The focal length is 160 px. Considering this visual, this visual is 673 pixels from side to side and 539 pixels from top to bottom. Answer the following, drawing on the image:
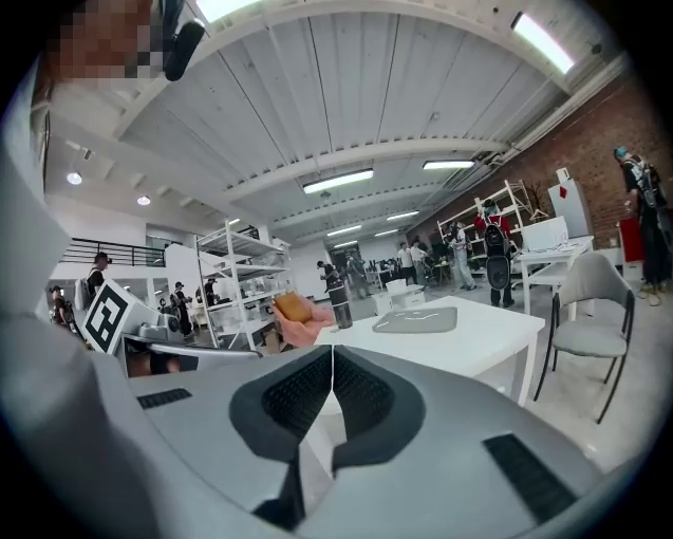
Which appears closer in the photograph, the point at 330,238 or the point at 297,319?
the point at 297,319

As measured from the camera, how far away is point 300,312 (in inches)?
90.23

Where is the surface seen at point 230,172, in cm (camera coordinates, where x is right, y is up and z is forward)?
(-165.1, 151.3, 199.0)

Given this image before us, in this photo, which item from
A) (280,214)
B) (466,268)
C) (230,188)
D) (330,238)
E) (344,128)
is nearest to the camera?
(344,128)

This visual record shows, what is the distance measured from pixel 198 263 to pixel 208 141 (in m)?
1.573

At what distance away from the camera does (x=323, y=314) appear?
2.242 meters

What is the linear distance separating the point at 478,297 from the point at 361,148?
3.274m

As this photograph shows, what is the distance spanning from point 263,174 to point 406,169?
2922 millimetres

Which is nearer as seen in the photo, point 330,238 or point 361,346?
point 361,346

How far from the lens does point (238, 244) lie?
2.302 meters

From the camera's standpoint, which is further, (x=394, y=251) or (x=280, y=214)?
(x=394, y=251)

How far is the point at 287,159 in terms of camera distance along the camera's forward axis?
6.968 ft

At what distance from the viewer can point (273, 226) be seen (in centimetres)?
425.7

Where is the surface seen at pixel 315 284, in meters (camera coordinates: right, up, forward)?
(-0.697, -0.507, 5.217)

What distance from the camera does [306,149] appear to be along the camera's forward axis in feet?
6.640

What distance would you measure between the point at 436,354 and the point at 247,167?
2955 mm

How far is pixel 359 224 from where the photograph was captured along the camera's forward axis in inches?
196.15

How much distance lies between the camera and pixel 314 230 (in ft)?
16.687

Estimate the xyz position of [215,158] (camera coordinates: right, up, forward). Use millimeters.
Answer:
(-1664, 1528, 1590)

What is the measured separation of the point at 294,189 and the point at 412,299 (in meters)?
3.236

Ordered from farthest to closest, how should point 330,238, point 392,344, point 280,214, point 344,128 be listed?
1. point 330,238
2. point 280,214
3. point 344,128
4. point 392,344

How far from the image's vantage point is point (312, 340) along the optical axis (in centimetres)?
184.3

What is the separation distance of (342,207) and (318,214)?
0.686m
